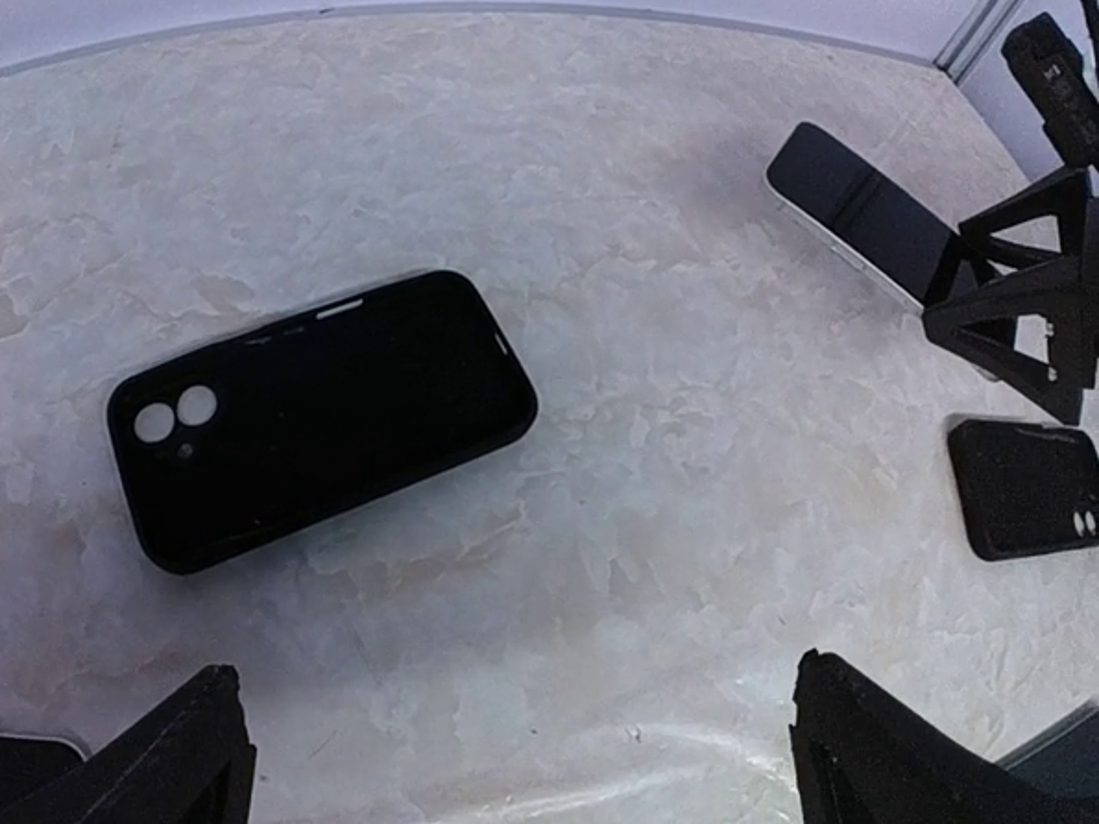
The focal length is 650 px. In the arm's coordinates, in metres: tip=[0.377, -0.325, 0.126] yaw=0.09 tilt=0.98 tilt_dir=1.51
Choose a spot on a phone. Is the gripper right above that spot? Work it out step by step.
Phone: pixel (301, 418)
Spot straight below the gripper: (441, 710)
Error right in the image ≈ -0.053 m
Error up in the image ≈ 0.099 m
Image right, in the arm's axes = (cos(yaw), sin(yaw)) = (cos(0.09), sin(0.09)) = (0.996, 0.090)
Image up, in the arm's axes = (-sin(yaw), cos(yaw)) = (-0.090, 0.996)
Move = error right × image right + error up × image up = -0.053 × (0.996, 0.090) + 0.099 × (-0.090, 0.996) = (-0.062, 0.094) m
Goal = tip + move = (0.377, -0.325) + (-0.062, 0.094) = (0.315, -0.231) m
Length of the move = √((-0.062)² + 0.094²) = 0.113 m
Lined up (within 0.02 m)? 0.113 ≥ 0.02, so no
